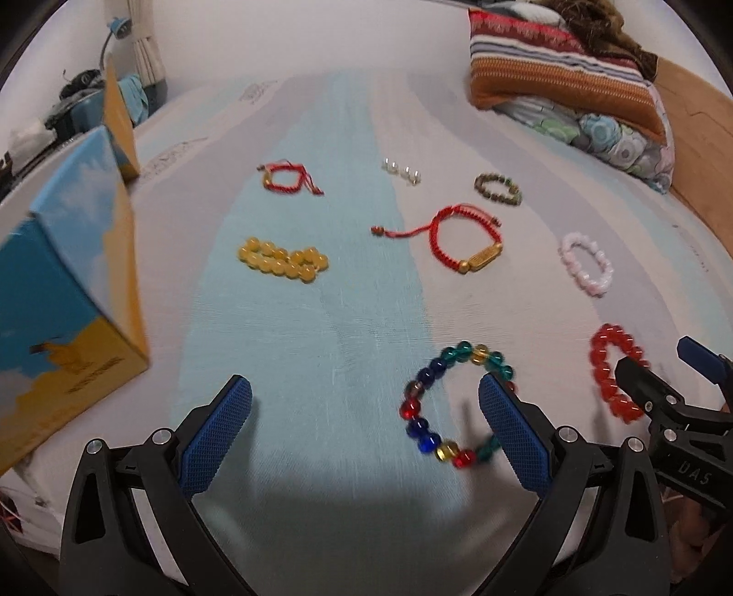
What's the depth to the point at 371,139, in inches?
Its depth is about 14.1 in.
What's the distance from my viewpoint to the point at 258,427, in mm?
It's roughly 117 mm from the lens.
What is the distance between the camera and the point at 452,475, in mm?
Close to 106 mm.
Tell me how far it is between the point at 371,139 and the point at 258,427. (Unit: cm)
Roughly 38.4 cm in a straight line.
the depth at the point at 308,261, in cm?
Its depth is about 18.1 cm.
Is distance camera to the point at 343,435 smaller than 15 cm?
yes
